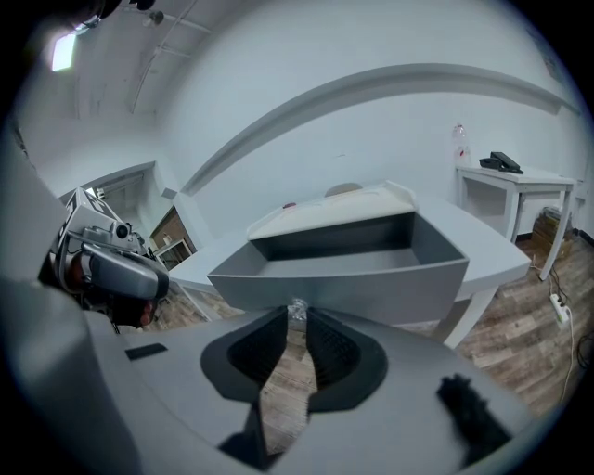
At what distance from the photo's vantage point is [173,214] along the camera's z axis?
2218mm

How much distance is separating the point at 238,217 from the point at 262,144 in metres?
0.838

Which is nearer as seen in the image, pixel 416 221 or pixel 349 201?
pixel 416 221

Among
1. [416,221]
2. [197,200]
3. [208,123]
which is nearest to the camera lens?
[416,221]

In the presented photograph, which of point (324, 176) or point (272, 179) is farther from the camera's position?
point (272, 179)

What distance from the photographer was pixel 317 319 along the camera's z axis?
8.5cm

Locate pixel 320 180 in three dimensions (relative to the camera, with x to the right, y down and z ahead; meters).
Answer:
(0.176, -0.445, 1.038)

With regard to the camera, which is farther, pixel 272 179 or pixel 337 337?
pixel 272 179

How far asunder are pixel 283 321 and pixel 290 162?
1173mm

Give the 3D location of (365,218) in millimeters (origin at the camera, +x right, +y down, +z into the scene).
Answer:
(71, -20, 139)

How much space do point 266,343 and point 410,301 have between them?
10.7cm

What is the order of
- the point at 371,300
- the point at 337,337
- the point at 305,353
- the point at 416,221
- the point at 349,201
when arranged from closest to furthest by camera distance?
the point at 337,337, the point at 371,300, the point at 416,221, the point at 349,201, the point at 305,353

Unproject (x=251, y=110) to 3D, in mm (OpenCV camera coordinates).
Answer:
(-352, -969, 824)

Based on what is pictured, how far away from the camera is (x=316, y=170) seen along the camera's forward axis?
1.013 metres

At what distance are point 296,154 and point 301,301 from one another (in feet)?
3.742

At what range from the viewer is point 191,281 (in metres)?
0.312

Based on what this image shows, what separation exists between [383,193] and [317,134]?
978mm

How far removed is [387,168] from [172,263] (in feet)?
17.755

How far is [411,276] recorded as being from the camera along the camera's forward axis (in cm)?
7.9

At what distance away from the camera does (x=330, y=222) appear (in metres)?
0.158

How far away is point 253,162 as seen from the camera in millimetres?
1160

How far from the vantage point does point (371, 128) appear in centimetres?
74.3

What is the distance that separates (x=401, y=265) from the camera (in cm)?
13.9
